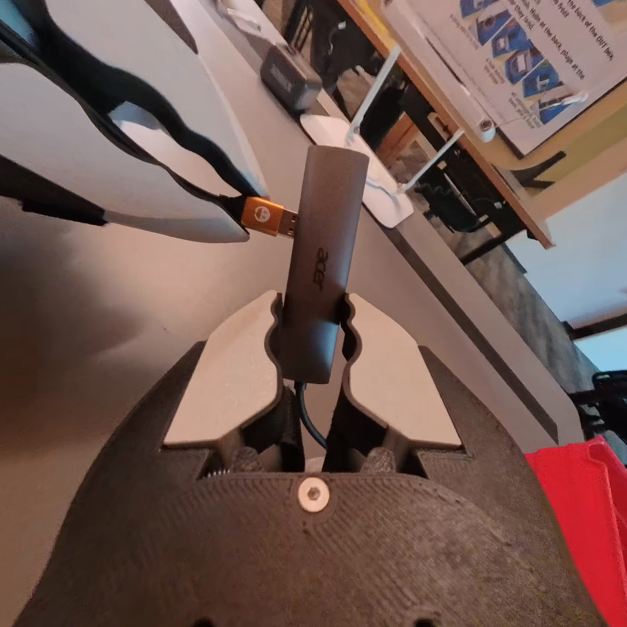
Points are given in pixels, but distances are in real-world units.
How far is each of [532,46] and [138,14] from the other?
1.324ft

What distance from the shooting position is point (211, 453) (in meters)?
0.061

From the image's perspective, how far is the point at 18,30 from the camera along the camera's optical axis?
0.082 m

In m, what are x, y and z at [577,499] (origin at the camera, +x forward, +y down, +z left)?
(0.199, 0.141, -0.200)

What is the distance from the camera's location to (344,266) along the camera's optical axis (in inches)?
4.93

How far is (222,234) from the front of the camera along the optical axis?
11.8 cm

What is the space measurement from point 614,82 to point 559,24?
0.082 meters

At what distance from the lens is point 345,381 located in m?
0.079

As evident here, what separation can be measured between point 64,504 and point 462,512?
159mm

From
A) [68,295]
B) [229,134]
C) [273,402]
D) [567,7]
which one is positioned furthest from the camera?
[567,7]

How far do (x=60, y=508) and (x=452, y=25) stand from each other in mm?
532

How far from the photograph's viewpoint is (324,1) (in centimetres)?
133.5

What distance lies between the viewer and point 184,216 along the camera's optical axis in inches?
4.07

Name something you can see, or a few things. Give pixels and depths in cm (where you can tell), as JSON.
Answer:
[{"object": "red bin", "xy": [584, 508], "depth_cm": 19.1}, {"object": "dark grey box", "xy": [287, 79], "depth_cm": 37.4}, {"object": "instruction sheet", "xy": [529, 64], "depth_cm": 29.0}, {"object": "thin black lead", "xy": [308, 413]}, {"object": "orange plug", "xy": [262, 220], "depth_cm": 12.1}]

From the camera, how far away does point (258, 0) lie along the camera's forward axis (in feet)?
5.749

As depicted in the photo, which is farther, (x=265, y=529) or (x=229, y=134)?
(x=229, y=134)

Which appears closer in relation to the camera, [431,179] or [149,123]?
[149,123]

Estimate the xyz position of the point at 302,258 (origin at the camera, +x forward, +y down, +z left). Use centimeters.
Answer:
(12.3, -2.6, 0.5)
